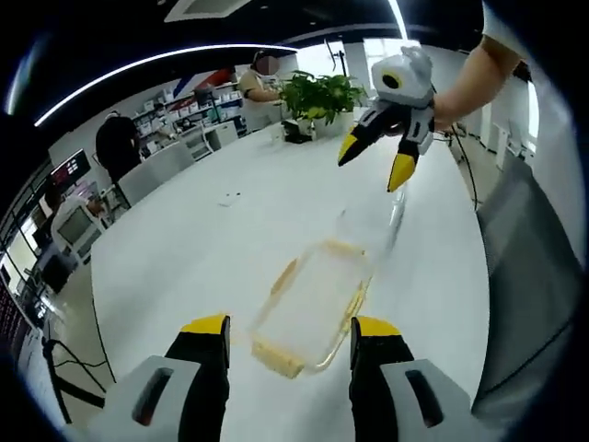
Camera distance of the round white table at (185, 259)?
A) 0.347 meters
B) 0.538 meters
A)
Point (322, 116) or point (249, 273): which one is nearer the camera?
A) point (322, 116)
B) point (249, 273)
B)
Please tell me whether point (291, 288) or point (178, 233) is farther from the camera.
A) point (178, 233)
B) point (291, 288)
A)
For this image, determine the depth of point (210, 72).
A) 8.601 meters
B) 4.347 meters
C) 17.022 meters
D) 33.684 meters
B)
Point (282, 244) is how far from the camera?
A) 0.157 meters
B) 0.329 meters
B)
